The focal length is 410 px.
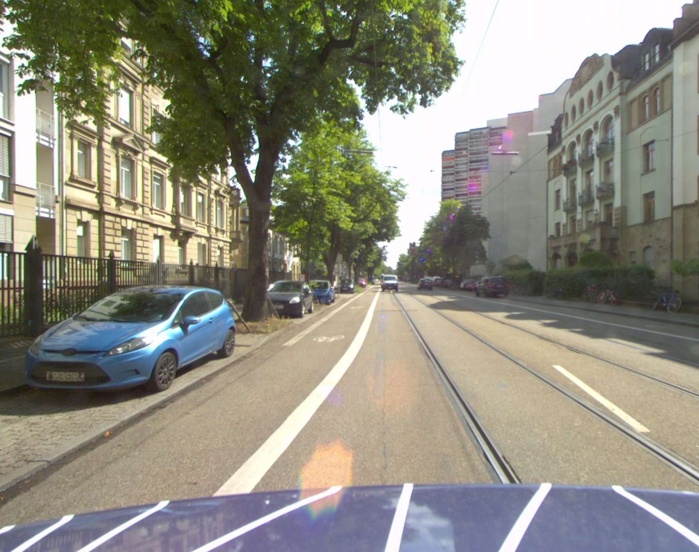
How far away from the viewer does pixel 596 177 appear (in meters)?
31.2

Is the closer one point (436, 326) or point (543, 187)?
point (436, 326)

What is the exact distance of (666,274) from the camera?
23.3 metres

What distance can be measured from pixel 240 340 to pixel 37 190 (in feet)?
43.6

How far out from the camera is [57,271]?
11.4 meters

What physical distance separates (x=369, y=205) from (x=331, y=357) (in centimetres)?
2061

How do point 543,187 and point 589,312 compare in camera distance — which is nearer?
point 589,312

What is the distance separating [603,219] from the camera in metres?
30.3

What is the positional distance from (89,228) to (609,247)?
32.0 m

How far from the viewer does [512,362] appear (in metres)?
7.49

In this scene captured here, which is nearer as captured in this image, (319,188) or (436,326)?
(436,326)

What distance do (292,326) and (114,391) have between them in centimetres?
841

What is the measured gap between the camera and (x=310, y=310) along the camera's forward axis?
18731 mm

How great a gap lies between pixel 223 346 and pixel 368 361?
9.49ft

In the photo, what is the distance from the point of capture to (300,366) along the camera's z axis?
8113mm

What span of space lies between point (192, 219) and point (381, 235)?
97.8 feet

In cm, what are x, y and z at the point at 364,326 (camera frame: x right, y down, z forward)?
(64, 173, 1391)

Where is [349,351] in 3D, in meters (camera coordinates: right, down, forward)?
(0.09, 1.73, 9.30)

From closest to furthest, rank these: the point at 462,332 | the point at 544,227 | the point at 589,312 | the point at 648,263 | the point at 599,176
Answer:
1. the point at 462,332
2. the point at 589,312
3. the point at 648,263
4. the point at 599,176
5. the point at 544,227

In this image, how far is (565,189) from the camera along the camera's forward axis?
37204 mm

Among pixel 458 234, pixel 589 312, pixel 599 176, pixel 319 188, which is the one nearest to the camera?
pixel 589 312

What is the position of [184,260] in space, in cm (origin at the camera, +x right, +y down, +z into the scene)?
(-1127, -104, 3084)

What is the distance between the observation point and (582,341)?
9.61 m
